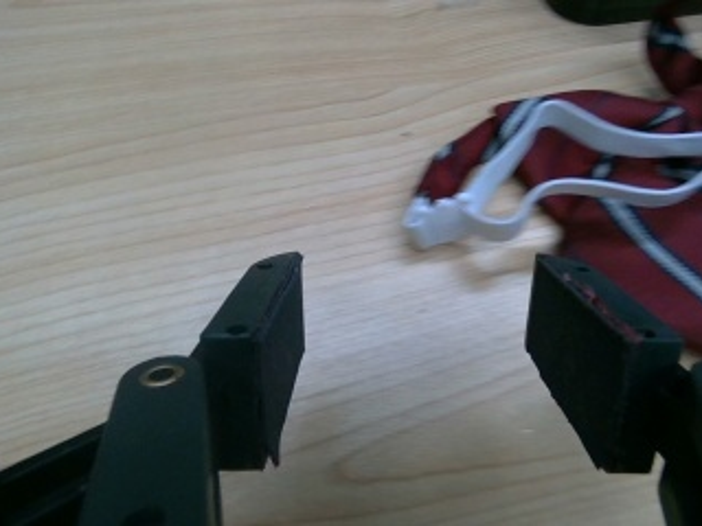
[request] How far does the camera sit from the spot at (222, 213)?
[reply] Approximately 0.15 meters
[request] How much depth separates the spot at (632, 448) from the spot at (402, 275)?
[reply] Approximately 0.07 meters
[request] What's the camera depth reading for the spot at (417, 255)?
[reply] Approximately 0.14 meters
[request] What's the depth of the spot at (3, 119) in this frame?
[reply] Approximately 0.18 meters
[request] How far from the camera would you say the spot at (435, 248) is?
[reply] Approximately 0.15 meters
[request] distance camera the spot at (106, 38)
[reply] Approximately 0.20 meters
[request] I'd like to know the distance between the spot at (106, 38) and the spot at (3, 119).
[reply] Approximately 0.06 meters
